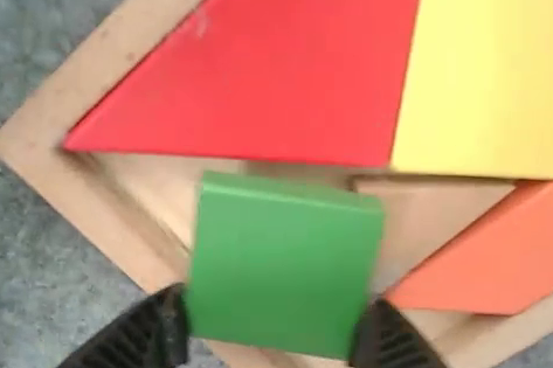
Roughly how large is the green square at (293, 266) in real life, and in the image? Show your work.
Actual span ≈ 3.8 cm
Edge pixels: (195, 251), (369, 278)
Span in pixels = √((369 - 195)² + (278 - 251)²) = 176 px
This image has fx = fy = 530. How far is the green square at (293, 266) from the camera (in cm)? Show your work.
Distance = focal length × actual span / span in pixels = 530 × 3.8 / 176 = 11.4 cm
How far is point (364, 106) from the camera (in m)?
0.11
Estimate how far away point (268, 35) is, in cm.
10.6
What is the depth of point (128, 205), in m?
0.13
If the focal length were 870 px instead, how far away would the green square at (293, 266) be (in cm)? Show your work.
Distance = focal length × actual span / span in pixels = 870 × 3.8 / 176 = 18.8 cm
